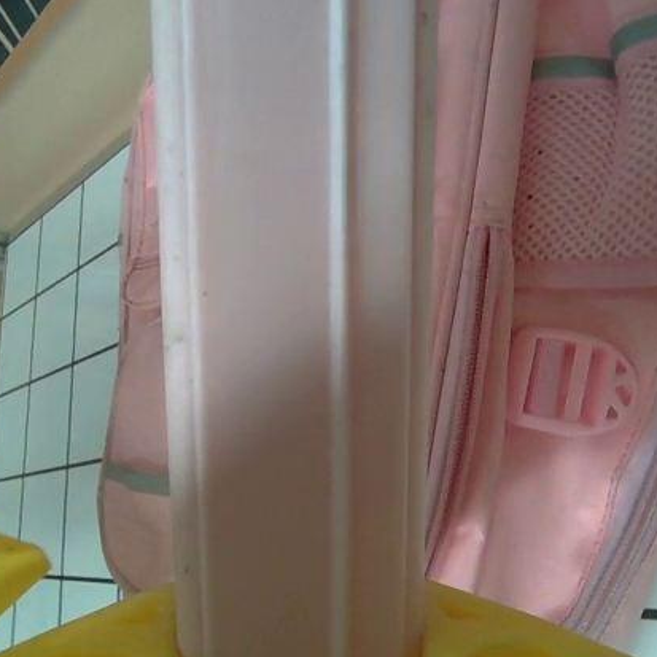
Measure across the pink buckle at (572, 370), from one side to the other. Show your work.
Real size ≈ 3.4 cm
Edge pixels: (571, 435), (574, 333)
Apparent size = √((574 - 571)² + (435 - 333)²) = 102 px
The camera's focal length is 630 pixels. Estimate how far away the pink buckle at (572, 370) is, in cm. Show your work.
Distance = focal length × real size / apparent size = 630 × 3.4 / 102 = 21.0 cm
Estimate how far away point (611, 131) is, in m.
0.209
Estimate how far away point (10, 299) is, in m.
0.762
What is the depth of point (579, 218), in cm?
21.0
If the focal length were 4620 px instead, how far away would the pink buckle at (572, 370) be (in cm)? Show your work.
Distance = focal length × real size / apparent size = 4620 × 3.4 / 102 = 154.0 cm
